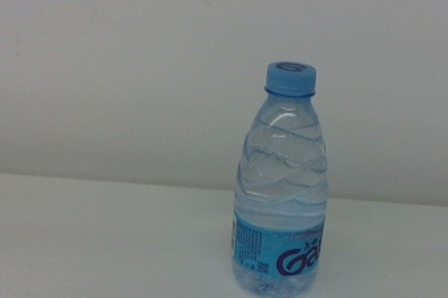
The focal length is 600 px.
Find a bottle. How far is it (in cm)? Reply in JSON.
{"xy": [281, 180], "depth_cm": 38.5}
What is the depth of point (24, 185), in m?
0.578
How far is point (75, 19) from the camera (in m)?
0.571
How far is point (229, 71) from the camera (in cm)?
59.3
